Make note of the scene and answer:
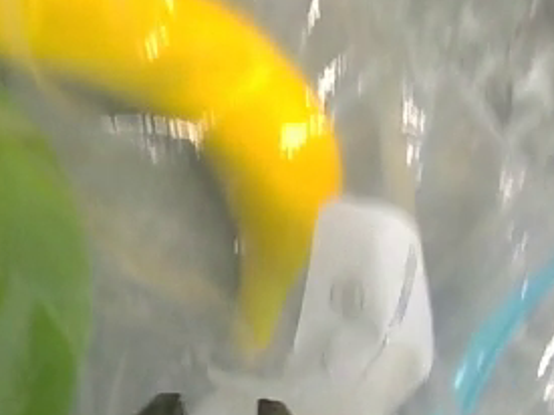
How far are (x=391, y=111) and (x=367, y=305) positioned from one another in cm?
11.5

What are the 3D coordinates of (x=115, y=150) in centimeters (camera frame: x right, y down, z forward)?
(-4.5, -1.6, 22.2)

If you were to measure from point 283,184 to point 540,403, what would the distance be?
22.2 cm

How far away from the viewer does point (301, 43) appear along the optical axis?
25.3 cm

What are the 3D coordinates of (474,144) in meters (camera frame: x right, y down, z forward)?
(0.075, -0.023, 0.308)

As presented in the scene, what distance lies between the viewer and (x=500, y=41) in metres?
0.304

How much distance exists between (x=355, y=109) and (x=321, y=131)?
0.161 ft

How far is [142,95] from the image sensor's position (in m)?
0.212

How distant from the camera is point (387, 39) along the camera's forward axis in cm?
27.3

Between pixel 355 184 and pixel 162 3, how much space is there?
10.4 centimetres

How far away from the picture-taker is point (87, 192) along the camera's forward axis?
0.220 metres

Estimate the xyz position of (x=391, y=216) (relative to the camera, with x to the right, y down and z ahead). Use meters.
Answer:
(0.026, 0.002, 0.185)

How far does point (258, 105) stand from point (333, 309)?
0.062 meters

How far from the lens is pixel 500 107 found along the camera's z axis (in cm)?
31.2

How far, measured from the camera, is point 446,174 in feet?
0.994

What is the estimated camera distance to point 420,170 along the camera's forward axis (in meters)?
0.295

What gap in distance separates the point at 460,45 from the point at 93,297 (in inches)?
6.23

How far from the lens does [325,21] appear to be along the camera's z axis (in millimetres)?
257
